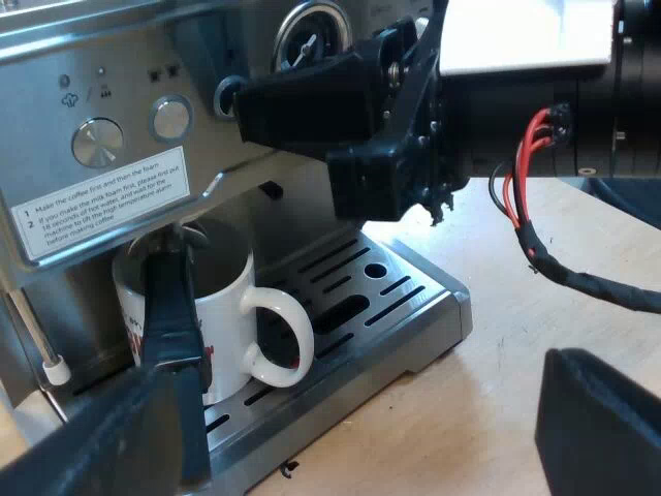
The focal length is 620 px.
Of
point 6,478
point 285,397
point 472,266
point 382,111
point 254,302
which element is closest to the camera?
point 6,478

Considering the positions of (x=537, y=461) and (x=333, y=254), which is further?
(x=333, y=254)

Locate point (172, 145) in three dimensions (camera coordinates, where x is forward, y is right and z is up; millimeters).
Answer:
(251, -66, 47)

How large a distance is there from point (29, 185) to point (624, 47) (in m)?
0.196

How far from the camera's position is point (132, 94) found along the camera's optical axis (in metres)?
0.228

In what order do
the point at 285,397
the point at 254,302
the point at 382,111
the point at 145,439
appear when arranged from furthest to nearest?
the point at 285,397, the point at 254,302, the point at 382,111, the point at 145,439

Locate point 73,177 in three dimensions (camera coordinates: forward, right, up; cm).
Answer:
(22.8, -9.6, 3.1)

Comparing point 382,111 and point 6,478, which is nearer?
point 6,478

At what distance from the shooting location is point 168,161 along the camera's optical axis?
0.831 feet

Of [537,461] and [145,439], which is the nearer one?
[145,439]

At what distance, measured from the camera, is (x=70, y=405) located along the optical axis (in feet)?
1.310

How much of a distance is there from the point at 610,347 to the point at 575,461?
18.77 inches

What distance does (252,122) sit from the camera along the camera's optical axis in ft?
0.840

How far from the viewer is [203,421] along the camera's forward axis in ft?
0.774

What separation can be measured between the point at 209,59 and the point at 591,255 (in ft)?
1.641

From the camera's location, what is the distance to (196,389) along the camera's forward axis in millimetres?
246

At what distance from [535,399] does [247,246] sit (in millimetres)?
264

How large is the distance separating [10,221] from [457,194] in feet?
1.800

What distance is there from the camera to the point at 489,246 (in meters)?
0.638

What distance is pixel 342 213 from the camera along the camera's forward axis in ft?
0.572

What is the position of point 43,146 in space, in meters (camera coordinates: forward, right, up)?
(0.215, -0.100, 0.040)

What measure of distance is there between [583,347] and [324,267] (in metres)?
0.231

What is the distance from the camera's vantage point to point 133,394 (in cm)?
10.1
